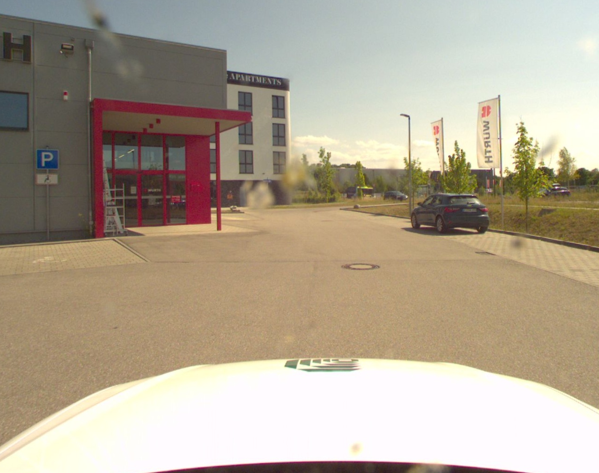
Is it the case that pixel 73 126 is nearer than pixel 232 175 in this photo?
Yes

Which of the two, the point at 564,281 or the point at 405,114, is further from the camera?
the point at 405,114

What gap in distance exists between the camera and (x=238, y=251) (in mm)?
11285

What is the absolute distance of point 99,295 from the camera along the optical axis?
22.6 ft

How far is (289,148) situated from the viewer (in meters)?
51.6

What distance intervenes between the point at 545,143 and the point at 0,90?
2154 cm

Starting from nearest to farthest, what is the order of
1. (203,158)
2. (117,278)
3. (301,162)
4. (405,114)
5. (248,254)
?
1. (117,278)
2. (248,254)
3. (203,158)
4. (405,114)
5. (301,162)

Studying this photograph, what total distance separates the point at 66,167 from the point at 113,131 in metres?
4.78

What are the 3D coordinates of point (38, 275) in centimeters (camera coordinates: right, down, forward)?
(-469, 66, 848)

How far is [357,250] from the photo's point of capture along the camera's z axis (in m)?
11.2

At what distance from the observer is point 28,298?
268 inches

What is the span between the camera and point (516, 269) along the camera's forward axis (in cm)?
841

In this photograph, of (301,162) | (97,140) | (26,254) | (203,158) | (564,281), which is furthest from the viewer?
(301,162)

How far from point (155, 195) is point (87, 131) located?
9.05 metres

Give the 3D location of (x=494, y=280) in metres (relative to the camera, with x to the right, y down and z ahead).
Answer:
(3.21, 0.69, 7.42)

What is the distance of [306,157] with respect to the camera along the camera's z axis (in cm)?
6120

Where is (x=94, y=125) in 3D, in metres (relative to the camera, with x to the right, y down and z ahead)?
(-6.33, -3.43, 13.99)

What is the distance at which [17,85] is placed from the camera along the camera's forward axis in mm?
13536

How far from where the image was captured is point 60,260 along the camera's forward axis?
10.4 m

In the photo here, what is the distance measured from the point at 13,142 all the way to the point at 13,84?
171cm

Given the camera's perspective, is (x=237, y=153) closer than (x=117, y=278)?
No

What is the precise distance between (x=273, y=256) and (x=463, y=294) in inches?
197

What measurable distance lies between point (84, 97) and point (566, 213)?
75.1 ft
